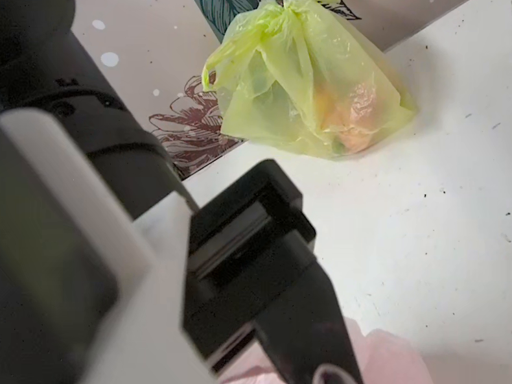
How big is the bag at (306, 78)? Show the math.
Real span ≈ 25.2 cm
Edges: (221, 132), (368, 40)
Apparent span = √((368 - 221)² + (132 - 40)²) = 173 px
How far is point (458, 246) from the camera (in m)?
0.483
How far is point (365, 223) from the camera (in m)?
0.546
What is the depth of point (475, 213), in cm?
49.8
